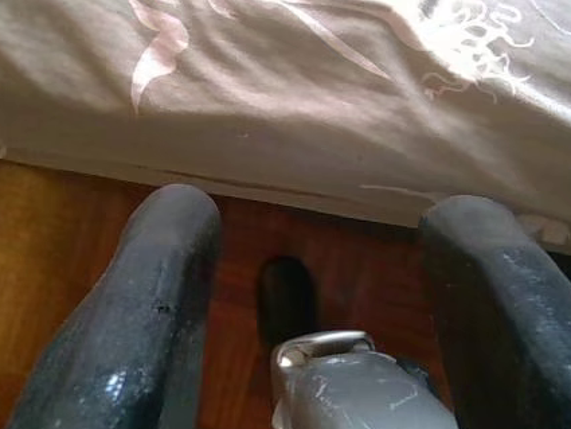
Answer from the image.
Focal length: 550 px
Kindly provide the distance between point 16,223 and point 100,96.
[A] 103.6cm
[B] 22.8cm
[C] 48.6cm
C
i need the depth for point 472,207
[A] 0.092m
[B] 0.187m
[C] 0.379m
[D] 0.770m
A
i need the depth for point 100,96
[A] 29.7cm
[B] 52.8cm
A
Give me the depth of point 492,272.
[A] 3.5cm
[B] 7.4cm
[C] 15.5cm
B
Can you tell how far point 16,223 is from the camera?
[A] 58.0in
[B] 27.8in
B
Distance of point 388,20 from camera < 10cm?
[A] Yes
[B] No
B
